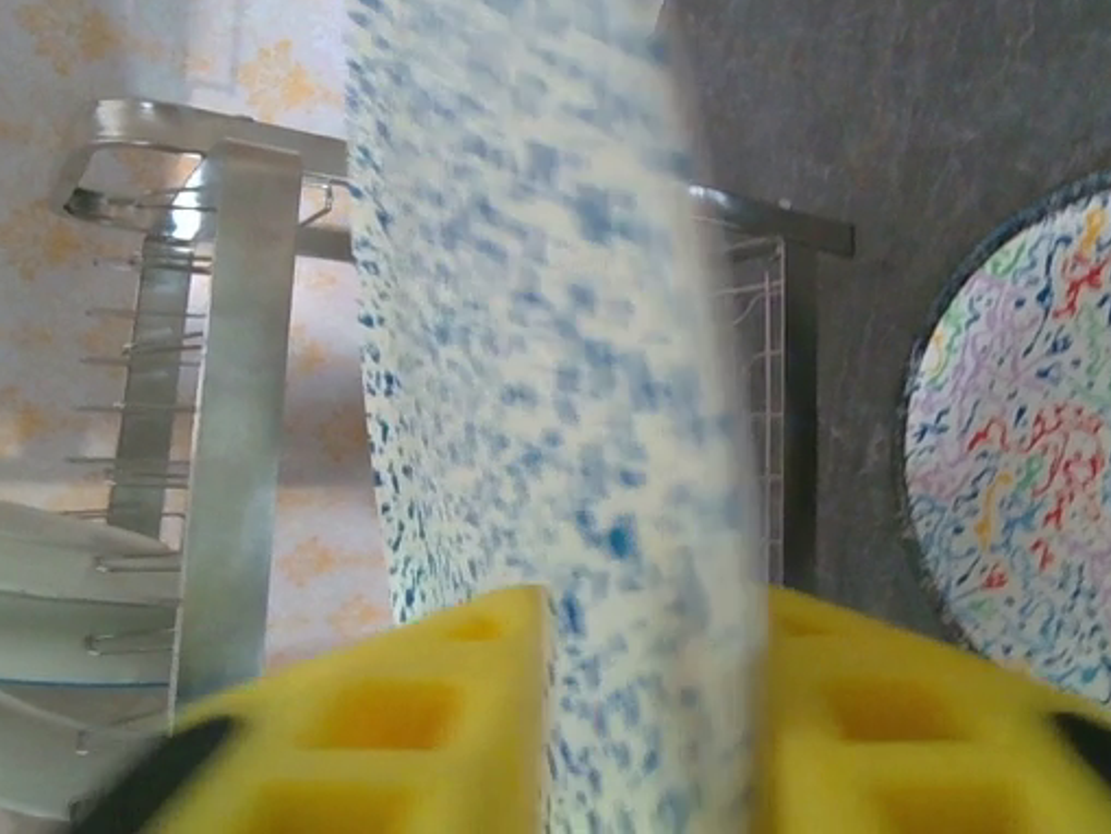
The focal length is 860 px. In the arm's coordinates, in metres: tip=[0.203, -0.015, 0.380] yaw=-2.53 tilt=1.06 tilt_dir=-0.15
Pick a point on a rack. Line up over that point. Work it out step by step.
Rack: pixel (228, 223)
Spot straight below the gripper: right of the picture
Offset right in the picture: about -0.267 m
Offset up in the picture: about 0.109 m
Picture right, in the arm's axes = (cos(yaw), sin(yaw)) = (cos(-2.53), sin(-2.53)) = (-0.819, -0.574)
Picture up, in the arm's axes = (-sin(yaw), cos(yaw)) = (0.574, -0.819)
Move = offset right * picture right + offset up * picture up = -0.267 * (-0.819, -0.574) + 0.109 * (0.574, -0.819) = (0.281, 0.064) m
Goal = tip + move = (0.203, -0.015) + (0.281, 0.064) = (0.484, 0.049) m
Length of the move = sqrt(0.281^2 + 0.064^2) = 0.288 m
Already lined up (within 0.02 m)? 0.288 >= 0.02, so no
